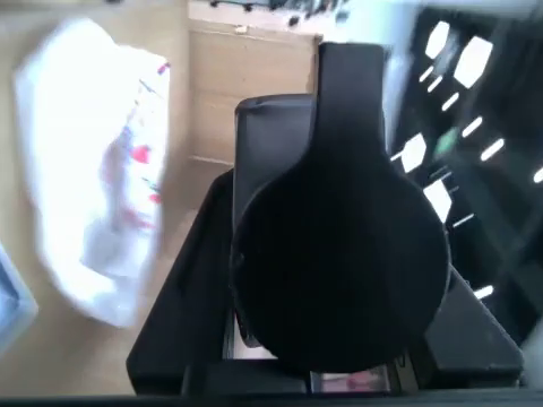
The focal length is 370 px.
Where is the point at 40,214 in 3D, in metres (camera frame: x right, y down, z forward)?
(-0.232, 0.011, 0.361)

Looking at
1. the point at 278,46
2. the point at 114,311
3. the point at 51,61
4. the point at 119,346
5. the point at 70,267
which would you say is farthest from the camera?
the point at 278,46

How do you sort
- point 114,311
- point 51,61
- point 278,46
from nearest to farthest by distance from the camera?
point 51,61 → point 114,311 → point 278,46

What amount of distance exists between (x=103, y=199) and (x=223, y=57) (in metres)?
0.404

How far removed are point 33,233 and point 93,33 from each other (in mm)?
228

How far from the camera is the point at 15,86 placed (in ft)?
1.089

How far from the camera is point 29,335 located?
443 millimetres

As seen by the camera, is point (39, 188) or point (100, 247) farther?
point (100, 247)

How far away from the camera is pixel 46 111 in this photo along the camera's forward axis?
33.3 centimetres

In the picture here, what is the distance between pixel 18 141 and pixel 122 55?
0.132m

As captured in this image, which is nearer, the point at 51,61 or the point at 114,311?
the point at 51,61

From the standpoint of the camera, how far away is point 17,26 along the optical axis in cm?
32.8

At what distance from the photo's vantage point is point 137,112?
476 millimetres

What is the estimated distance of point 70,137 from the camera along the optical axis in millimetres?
340

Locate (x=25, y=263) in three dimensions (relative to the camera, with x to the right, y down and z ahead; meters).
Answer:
(-0.278, 0.068, 0.406)

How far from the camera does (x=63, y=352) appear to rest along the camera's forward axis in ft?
1.743

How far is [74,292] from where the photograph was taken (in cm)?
40.7

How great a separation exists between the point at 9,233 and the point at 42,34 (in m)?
0.205

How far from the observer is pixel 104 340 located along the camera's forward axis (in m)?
0.590

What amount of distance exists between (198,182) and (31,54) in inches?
20.98

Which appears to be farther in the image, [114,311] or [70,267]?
[114,311]

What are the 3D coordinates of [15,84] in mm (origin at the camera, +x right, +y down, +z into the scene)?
(-237, -110, 331)

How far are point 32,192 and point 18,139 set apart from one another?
0.174 feet
